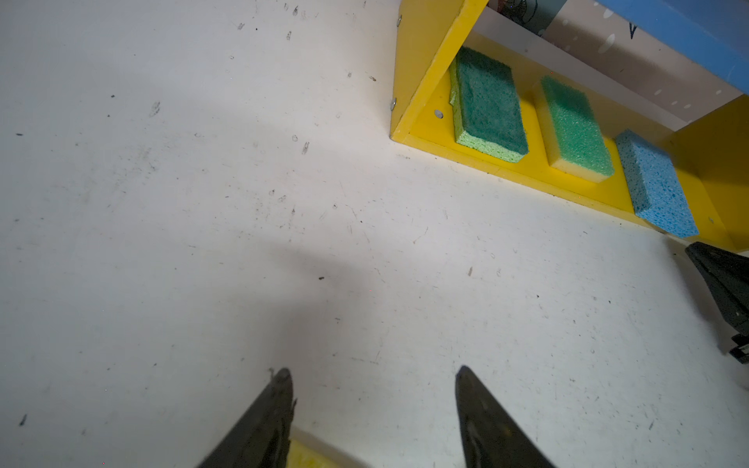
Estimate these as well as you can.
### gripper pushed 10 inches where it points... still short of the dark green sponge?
No.

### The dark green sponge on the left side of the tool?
No.

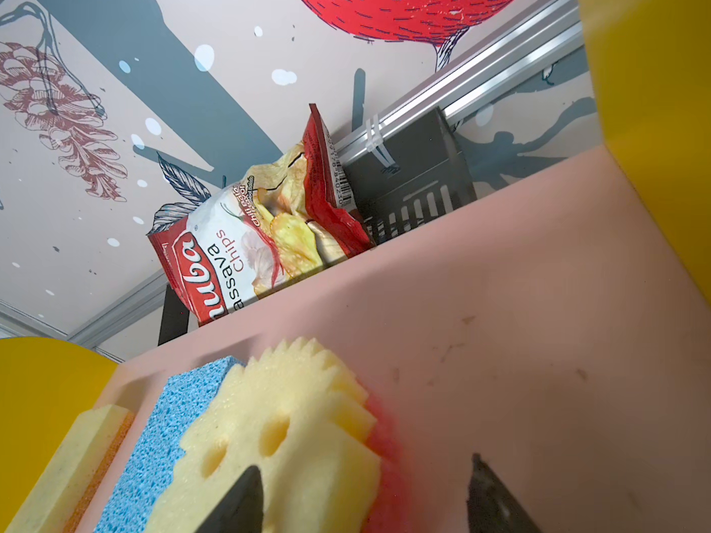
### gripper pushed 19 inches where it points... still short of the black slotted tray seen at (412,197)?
No.

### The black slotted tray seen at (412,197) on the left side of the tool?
No.

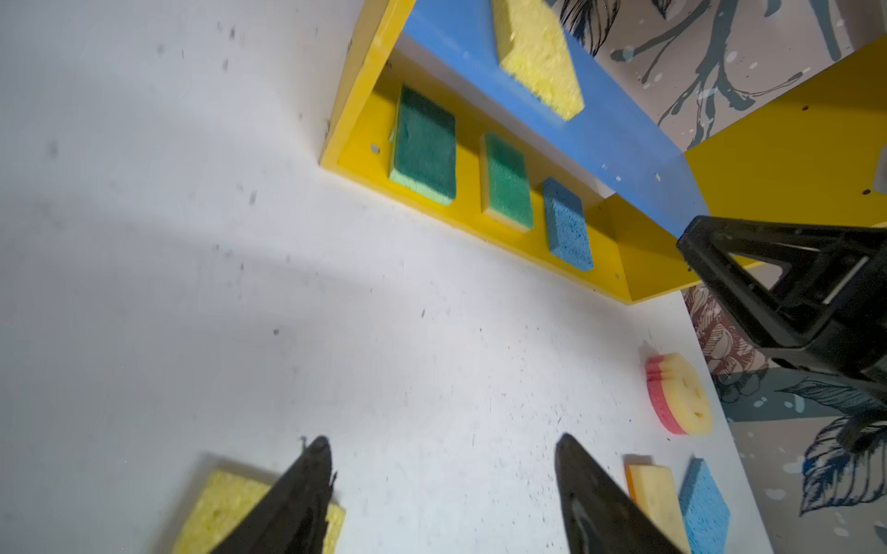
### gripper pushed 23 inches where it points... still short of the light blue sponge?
No.

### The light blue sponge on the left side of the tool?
No.

